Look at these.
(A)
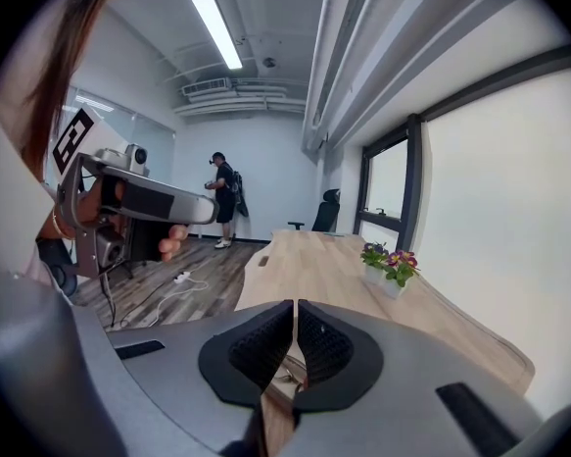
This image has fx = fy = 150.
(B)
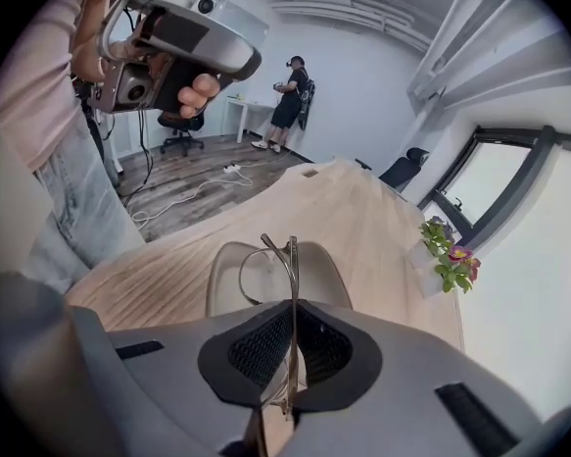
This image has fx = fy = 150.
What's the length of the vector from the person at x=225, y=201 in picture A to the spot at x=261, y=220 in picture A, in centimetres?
79 centimetres
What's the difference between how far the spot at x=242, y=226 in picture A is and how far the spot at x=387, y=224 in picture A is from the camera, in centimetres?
183 centimetres
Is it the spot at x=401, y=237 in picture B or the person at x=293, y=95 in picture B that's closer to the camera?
the spot at x=401, y=237 in picture B
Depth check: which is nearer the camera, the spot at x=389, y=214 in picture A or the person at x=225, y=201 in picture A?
the spot at x=389, y=214 in picture A
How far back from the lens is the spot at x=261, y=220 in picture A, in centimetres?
296 centimetres
